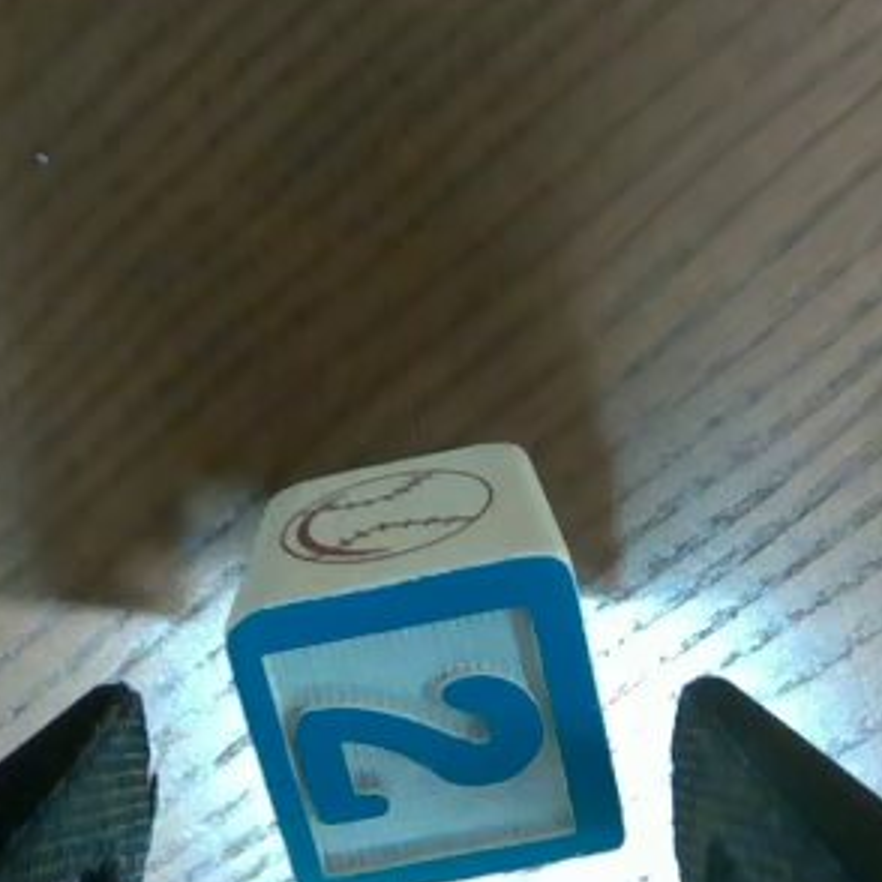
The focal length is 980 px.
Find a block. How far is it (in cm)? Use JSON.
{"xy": [403, 619], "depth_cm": 7.8}
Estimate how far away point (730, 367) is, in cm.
10.5
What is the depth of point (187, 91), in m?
0.098
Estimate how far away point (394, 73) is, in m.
0.098
